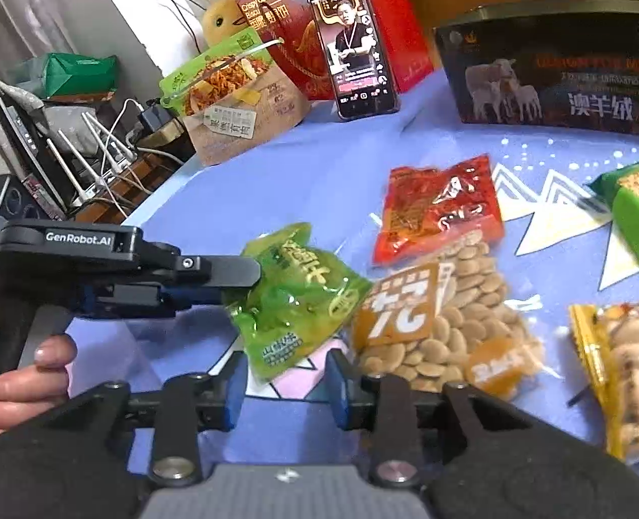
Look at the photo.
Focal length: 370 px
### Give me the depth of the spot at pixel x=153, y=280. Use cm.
18.2 cm

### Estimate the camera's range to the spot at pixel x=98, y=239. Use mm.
158 mm

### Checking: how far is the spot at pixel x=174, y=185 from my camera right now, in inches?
21.2 in

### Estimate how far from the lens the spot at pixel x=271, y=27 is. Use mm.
460 mm

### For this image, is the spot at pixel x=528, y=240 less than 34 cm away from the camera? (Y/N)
Y

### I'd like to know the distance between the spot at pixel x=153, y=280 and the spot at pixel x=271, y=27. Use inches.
17.3 in

